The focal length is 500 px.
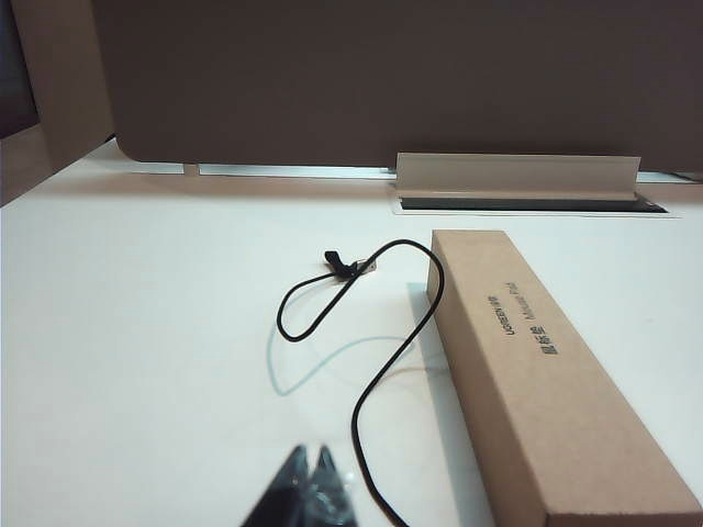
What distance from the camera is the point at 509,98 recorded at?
740mm

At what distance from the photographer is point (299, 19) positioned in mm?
686

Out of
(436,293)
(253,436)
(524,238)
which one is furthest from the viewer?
(524,238)

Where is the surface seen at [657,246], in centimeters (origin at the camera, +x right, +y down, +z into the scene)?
(35.7, -2.2, 60.4)

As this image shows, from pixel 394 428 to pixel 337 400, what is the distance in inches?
1.80

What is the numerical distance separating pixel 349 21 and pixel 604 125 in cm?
41.3

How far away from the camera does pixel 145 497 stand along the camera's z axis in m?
0.274

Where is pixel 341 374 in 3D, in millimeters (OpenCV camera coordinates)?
(-15, 82, 371)

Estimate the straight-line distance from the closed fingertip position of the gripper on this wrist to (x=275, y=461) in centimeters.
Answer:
22.2

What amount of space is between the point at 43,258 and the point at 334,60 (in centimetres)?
45.1

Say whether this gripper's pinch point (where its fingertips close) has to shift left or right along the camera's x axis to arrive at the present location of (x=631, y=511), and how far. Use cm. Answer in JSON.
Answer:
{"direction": "right", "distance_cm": 11.7}

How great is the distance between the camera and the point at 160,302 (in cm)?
45.4

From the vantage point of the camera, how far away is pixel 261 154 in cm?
78.4

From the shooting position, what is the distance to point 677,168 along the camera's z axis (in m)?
0.806

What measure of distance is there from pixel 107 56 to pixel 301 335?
56.4 centimetres

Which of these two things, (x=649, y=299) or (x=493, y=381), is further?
(x=649, y=299)

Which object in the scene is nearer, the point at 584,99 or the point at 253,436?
the point at 253,436

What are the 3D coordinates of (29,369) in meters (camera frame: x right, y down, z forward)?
(-0.243, 0.077, 0.366)

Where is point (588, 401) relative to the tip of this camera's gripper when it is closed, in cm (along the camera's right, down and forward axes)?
(12.5, 3.2, 16.1)

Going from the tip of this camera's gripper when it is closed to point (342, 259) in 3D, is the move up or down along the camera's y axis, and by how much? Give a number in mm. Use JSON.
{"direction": "up", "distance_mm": 44}

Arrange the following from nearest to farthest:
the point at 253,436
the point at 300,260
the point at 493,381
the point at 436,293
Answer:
the point at 493,381
the point at 253,436
the point at 436,293
the point at 300,260

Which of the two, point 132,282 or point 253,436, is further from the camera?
point 132,282

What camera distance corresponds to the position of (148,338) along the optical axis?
404mm

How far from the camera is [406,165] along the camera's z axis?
2.475 ft

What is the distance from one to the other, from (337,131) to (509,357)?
1.824ft

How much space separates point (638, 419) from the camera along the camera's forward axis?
24.5 centimetres

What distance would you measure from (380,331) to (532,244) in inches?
10.67
